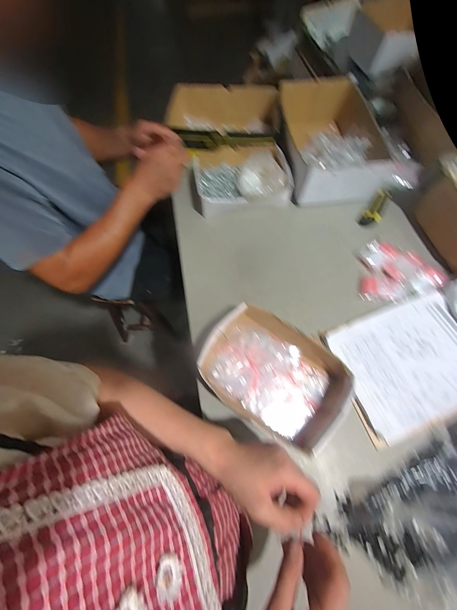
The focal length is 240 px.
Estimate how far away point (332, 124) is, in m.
0.57
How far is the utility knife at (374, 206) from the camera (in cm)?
61.9
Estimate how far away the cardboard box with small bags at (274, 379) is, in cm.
43.4
